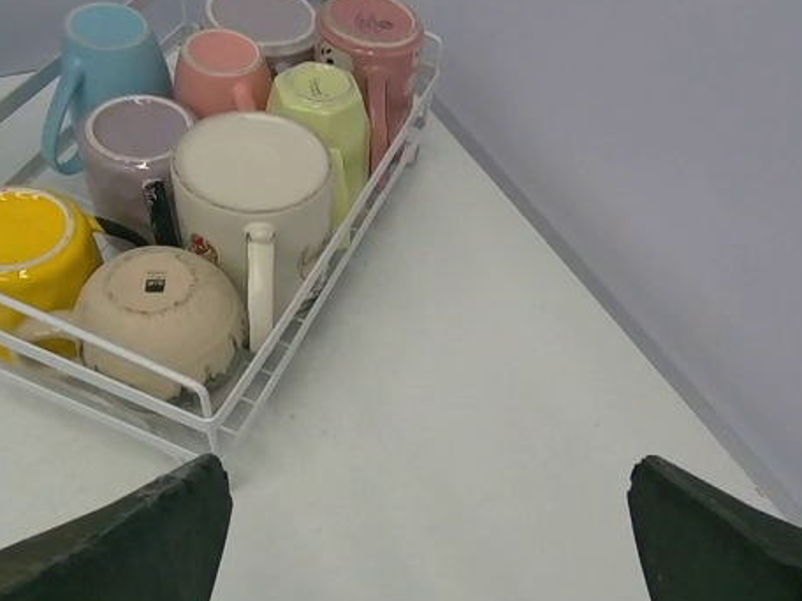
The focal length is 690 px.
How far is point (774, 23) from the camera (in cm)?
44.7
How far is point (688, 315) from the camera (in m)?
0.597
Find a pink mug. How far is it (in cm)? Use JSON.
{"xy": [370, 32], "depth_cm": 53.0}
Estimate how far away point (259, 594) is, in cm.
44.5
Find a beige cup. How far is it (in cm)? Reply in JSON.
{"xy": [252, 173], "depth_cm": 43.2}
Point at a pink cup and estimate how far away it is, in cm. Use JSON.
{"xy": [220, 67], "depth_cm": 49.2}
